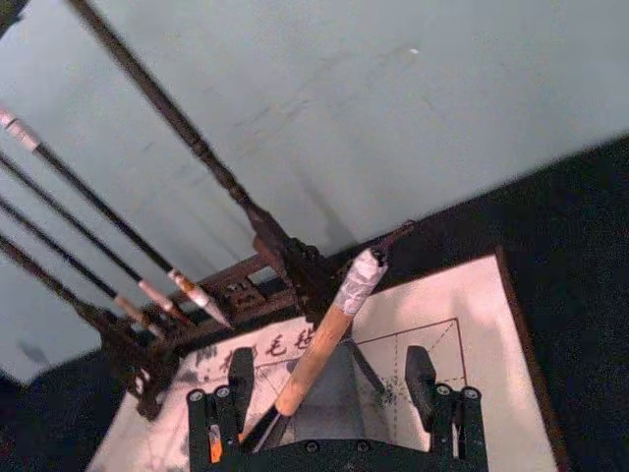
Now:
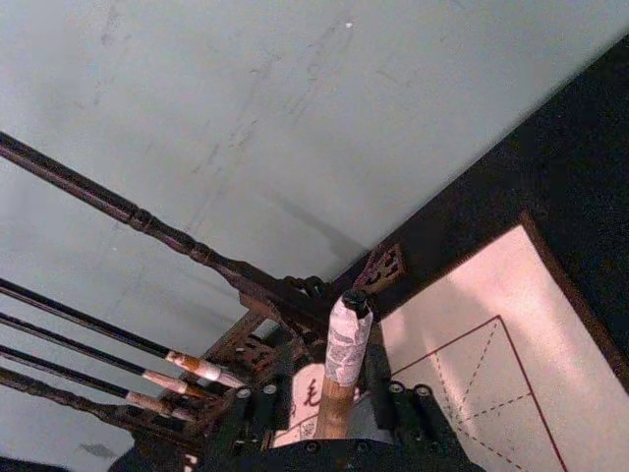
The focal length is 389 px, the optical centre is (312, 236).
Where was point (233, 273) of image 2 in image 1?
[258, 219]
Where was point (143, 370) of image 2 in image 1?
[141, 278]
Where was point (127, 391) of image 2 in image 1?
[116, 294]
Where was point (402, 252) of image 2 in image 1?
[390, 250]
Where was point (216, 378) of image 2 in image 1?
[204, 305]
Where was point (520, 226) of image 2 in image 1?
[493, 256]
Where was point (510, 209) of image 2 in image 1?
[487, 242]
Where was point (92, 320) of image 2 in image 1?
[119, 219]
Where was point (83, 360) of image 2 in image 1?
[58, 261]
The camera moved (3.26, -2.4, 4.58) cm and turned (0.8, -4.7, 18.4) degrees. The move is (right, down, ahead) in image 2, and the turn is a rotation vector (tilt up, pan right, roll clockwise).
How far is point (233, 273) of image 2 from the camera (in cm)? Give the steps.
In image 1: (258, 219)
Lens distortion: small
Without the rotation = (258, 219) rotated by (-0.8, 4.7, -18.4) degrees = (288, 237)
Parallax in x = 288 - 233 = 55 px
Pixels from centre = 288 - 312 = -24 px
Depth = (focal length * move right - pixels from centre * move ahead) / parallax = (389 * 3.26 - (-24) * 4.58) / 55 = (1268.14 - (-109.92)) / 55 = 1378.06 / 55 = 25.1 cm
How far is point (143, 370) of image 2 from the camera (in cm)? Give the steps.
In image 1: (141, 278)
Lens distortion: small
Without the rotation = (141, 278) rotated by (-0.8, 4.7, -18.4) degrees = (199, 328)
Parallax in x = 199 - 143 = 56 px
Pixels from centre = 199 - 312 = -113 px
Depth = (focal length * move right - pixels from centre * move ahead) / parallax = (389 * 3.26 - (-113) * 4.58) / 56 = (1268.14 - (-517.54)) / 56 = 1785.68 / 56 = 31.9 cm
